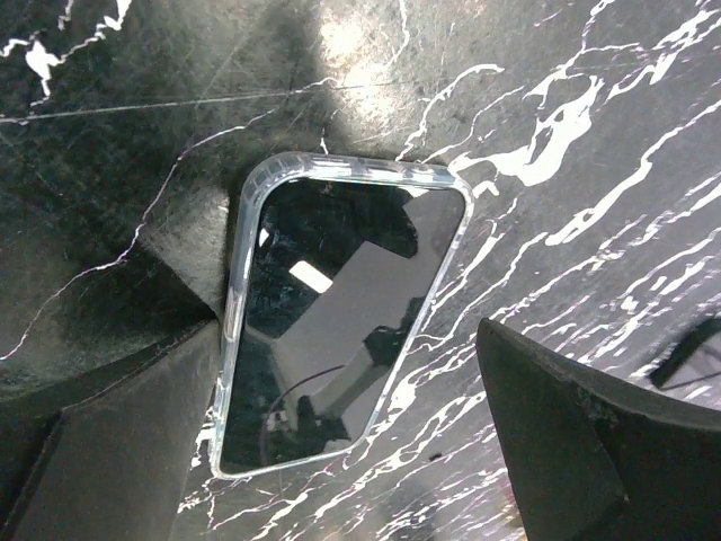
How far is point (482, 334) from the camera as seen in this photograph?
147 mm

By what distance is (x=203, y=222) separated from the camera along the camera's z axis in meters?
0.124

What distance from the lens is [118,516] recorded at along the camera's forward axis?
8.6 centimetres

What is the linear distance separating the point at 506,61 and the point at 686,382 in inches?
17.13

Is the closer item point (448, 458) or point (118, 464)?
point (118, 464)

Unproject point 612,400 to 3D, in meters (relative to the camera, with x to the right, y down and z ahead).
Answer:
(0.047, 0.023, 0.080)

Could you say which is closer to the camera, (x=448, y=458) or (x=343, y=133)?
(x=343, y=133)

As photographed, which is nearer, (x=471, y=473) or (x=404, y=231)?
(x=404, y=231)

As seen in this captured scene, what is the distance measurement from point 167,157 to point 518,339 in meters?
0.103

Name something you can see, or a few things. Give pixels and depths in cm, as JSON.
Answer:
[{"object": "bench", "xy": [587, 170], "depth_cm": 17.1}, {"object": "phone", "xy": [327, 372], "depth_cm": 17.5}]

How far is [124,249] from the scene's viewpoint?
120mm

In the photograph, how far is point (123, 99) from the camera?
9.7 centimetres

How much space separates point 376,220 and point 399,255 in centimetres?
1.9

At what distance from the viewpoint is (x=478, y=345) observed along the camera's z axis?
0.151 meters

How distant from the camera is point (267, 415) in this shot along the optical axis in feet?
0.580

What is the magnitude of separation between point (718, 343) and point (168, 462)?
0.425 metres

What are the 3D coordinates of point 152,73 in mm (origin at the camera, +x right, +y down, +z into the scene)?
(-44, -44, 96)

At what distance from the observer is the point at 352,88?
11.5cm
